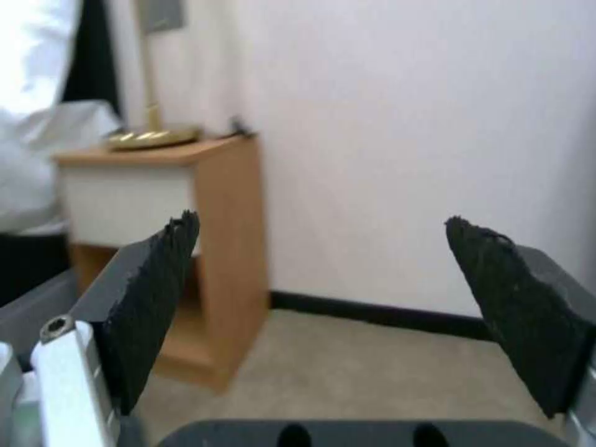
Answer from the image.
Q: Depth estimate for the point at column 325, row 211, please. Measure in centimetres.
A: 90.8
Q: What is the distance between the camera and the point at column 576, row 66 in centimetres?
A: 65.6
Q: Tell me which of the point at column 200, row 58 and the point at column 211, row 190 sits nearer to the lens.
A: point at column 211, row 190
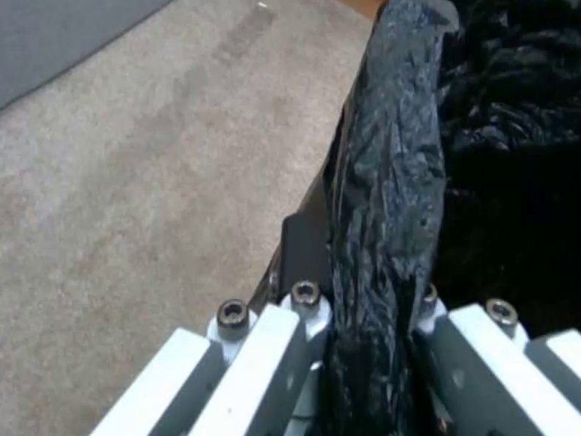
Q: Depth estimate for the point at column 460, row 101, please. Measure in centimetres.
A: 17.3
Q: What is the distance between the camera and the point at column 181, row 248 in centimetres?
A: 45.9
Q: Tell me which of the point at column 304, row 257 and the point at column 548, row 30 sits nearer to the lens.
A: point at column 304, row 257
